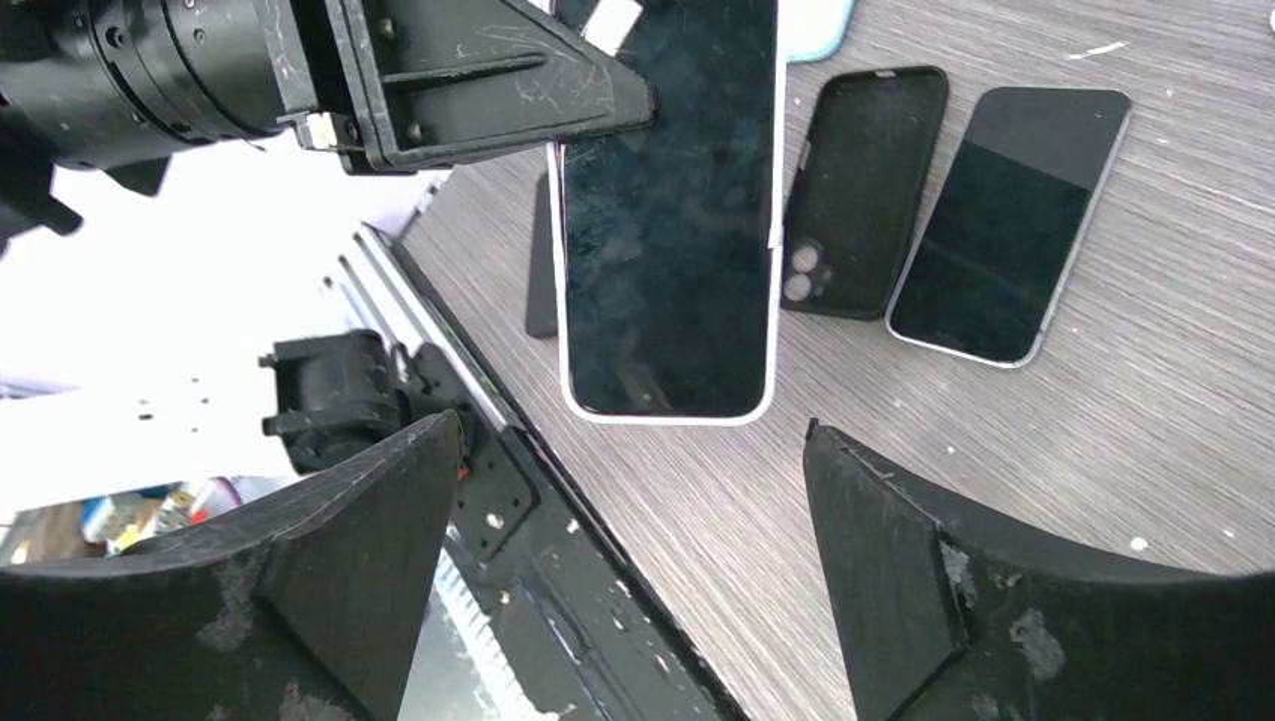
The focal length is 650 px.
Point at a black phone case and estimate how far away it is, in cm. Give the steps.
Location: (878, 108)
Opposite edges: (825, 314), (888, 71)
Size in pixels = √((888 - 825)² + (314 - 71)²) = 251 px
True size ≈ 15.3 cm
Depth = focal length · true size / size in pixels = 650 · 15.3 / 251 = 39.6 cm
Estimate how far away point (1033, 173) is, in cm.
32.2
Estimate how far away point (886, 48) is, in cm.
39.3
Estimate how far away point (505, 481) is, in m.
0.467
